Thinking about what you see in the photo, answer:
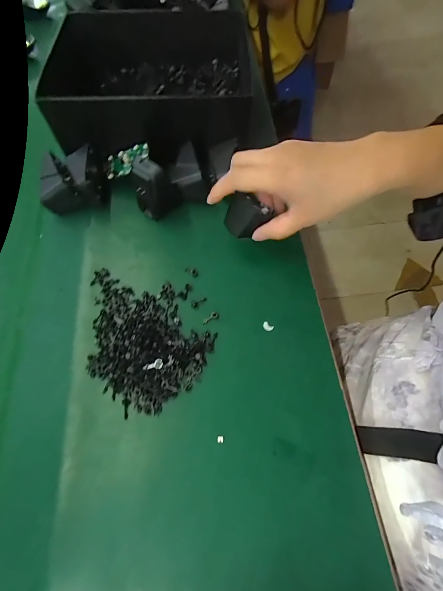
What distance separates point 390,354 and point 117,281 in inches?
11.57

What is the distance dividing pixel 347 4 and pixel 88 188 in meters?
1.353

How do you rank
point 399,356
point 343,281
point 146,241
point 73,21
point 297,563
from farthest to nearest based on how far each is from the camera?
point 343,281
point 73,21
point 146,241
point 399,356
point 297,563

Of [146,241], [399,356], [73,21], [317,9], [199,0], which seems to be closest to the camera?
[399,356]

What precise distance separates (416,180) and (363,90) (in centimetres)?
183.1

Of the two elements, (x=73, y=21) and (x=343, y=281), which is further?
(x=343, y=281)

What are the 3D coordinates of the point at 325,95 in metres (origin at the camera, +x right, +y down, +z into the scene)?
(0.495, -0.955, 1.448)

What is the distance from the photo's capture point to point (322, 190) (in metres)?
0.245

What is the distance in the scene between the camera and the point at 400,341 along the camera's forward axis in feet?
1.040

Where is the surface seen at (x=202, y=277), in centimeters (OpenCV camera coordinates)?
(-2.0, -1.9, 32.7)

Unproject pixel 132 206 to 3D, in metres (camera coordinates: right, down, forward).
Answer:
(-0.107, -0.106, 0.363)

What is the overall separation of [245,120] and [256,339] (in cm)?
24.3

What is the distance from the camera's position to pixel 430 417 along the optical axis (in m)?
0.254

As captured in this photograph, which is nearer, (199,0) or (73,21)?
(73,21)

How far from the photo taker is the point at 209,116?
0.337m

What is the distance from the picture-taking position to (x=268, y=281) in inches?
12.92

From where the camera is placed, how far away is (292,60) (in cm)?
83.6

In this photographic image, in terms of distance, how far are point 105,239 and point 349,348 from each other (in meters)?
0.322

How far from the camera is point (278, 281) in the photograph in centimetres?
32.8

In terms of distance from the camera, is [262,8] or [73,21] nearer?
[73,21]

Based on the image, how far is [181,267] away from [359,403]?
23.1cm

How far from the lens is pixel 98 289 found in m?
0.315

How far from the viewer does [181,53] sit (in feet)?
1.386
